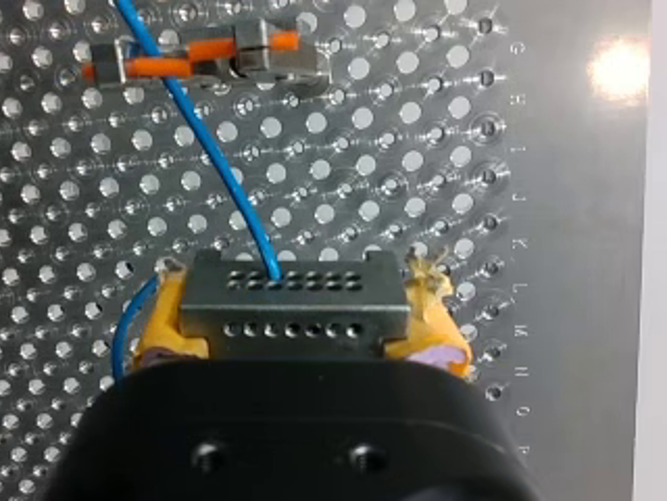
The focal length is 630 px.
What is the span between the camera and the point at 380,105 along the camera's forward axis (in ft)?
0.970

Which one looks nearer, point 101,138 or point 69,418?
point 101,138

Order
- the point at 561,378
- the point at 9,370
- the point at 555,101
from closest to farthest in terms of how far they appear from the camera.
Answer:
the point at 555,101, the point at 561,378, the point at 9,370

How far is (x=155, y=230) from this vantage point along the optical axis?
0.321 m

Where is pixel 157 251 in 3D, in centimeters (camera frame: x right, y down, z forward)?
(-9.2, 0.1, 32.2)

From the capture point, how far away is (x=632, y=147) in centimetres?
29.0

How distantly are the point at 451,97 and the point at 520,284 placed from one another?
0.312 ft

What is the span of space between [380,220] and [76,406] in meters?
0.203

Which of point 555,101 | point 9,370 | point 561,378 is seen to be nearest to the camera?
point 555,101

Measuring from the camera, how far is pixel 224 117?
11.97 inches

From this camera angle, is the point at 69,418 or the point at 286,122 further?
the point at 69,418

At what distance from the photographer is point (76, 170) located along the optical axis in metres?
0.317

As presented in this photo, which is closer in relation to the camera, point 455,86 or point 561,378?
point 455,86

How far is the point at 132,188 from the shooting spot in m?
0.316

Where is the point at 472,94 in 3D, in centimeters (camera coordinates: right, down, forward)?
(6.2, -7.0, 29.1)

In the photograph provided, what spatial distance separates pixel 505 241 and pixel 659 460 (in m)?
0.152

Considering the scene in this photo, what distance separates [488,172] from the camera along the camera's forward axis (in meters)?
0.298

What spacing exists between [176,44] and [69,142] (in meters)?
0.075

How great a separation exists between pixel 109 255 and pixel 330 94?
0.466 feet

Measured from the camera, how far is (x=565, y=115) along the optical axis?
11.39 inches

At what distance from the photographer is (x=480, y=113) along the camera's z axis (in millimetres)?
292

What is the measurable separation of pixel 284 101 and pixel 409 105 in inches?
2.31

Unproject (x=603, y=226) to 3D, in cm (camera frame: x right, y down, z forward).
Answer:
(12.4, -1.1, 29.9)
